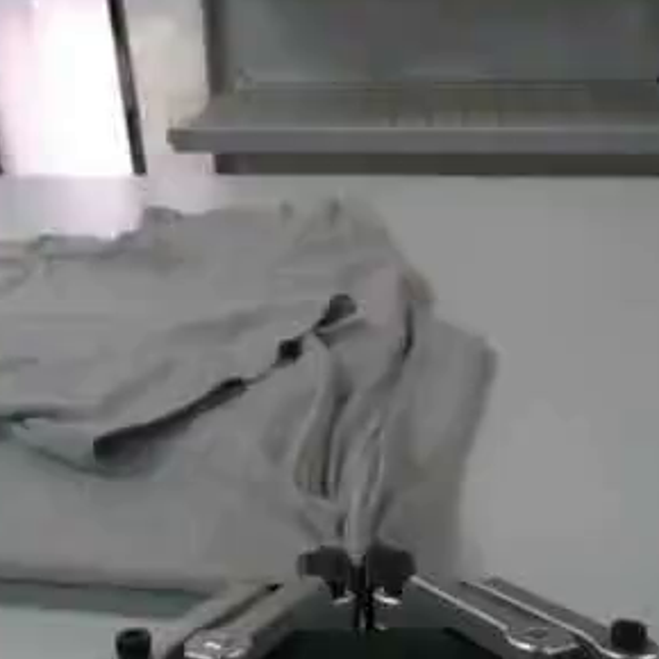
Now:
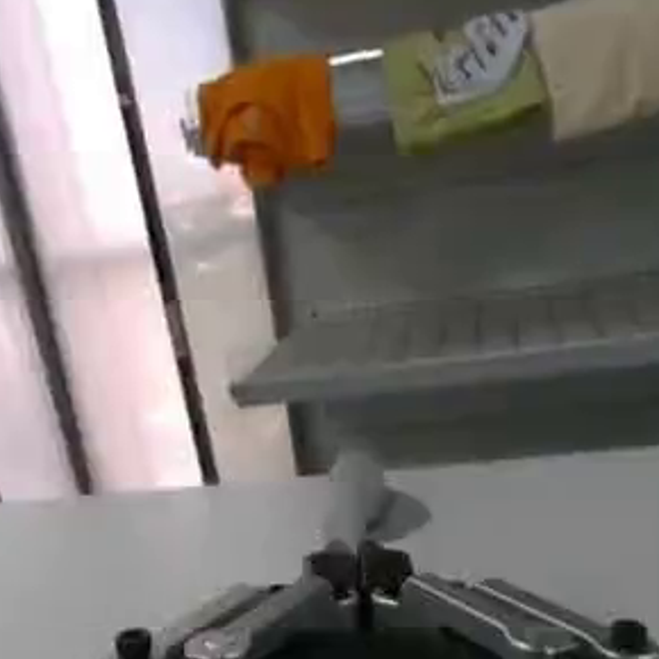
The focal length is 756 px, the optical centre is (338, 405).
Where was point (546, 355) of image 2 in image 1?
[450, 135]
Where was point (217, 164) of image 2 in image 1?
out of view
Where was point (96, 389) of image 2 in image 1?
[20, 134]
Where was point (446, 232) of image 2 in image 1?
[380, 13]
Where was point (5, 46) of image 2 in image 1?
out of view
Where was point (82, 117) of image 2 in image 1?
out of view
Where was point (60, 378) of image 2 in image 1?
out of view
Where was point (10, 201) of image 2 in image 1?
out of view
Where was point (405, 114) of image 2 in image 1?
out of view
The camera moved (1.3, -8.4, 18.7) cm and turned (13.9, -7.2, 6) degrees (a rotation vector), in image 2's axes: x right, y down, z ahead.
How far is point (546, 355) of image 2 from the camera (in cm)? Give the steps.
In image 1: (450, 135)
Lens distortion: small
Corrected for the turn = (450, 135) rotated by (-13.9, 7.2, -6) degrees = (522, 310)
Shift in y = 310 - 355 = -45 px
Pixels from centre = 310 - 405 = -95 px
Depth = (focal length × move down - pixels from centre × move ahead) / shift = (756 × (-8.4) - (-95) × 18.7) / (-45) = (-6350.4 - (-1776.5)) / (-45) = -4573.9 / (-45) = 101.6 cm
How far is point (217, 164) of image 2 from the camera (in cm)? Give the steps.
In image 1: out of view, so can't triangulate
Depth by eye ≈ 103.5 cm
